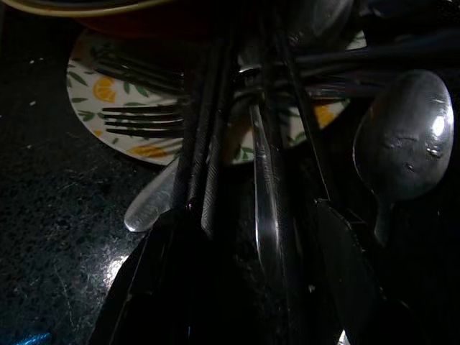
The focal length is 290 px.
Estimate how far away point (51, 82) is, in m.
0.182
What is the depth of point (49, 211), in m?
0.133
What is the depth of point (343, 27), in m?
0.164
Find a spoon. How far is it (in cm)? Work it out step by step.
Location: (403, 143)
Edge pixels: (362, 120), (437, 183)
Apparent size = √((437 − 362)² + (183 − 120)²) = 98 px
Actual size ≈ 4.1 cm
Depth = focal length × actual size / apparent size = 290 × 4.1 / 98 = 12.1 cm
